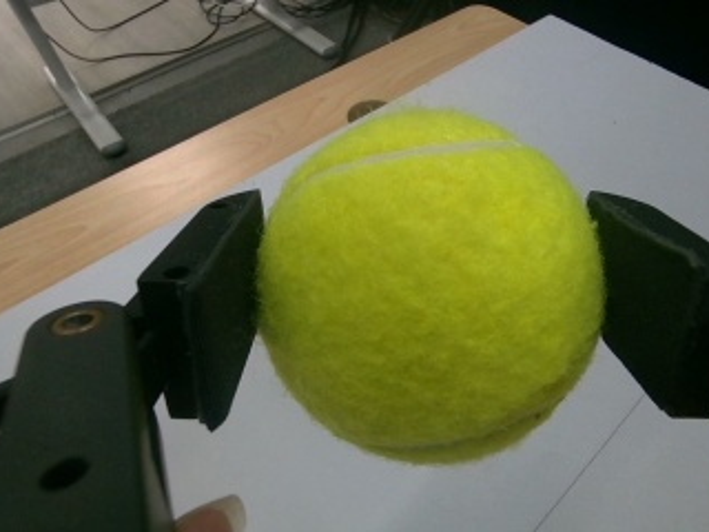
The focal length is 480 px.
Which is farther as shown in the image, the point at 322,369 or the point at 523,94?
the point at 523,94

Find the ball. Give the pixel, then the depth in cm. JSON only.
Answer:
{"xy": [428, 280], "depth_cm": 5.9}

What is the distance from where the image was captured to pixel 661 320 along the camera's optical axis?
0.078 m

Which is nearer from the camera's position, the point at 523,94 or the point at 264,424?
the point at 264,424

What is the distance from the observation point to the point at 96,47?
1778mm

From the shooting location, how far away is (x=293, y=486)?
9.60 inches

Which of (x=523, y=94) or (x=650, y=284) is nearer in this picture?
(x=650, y=284)

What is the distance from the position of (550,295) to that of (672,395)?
36 millimetres

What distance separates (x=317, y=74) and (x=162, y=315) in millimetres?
1707

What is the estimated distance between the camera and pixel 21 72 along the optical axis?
169.6 centimetres

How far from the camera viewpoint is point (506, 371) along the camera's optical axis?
0.061 m

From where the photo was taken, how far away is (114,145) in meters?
1.401

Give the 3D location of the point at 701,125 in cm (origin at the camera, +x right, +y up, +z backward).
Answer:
(30.5, 12.4, -39.7)

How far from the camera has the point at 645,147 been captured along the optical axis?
384 millimetres

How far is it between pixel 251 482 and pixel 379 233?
0.224 m

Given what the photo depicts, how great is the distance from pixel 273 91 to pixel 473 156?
1.646 metres

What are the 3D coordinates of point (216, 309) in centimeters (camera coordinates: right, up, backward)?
(-2.2, -0.7, -8.0)

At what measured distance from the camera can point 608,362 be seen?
0.903ft
